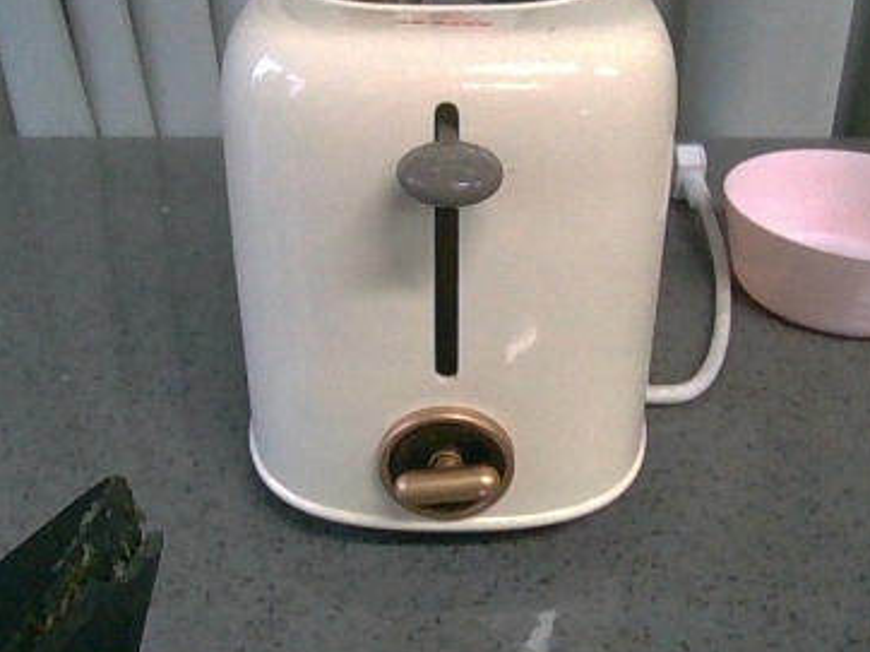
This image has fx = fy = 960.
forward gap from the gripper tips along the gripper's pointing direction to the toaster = 5.0 in
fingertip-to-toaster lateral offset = 0.3 in to the left
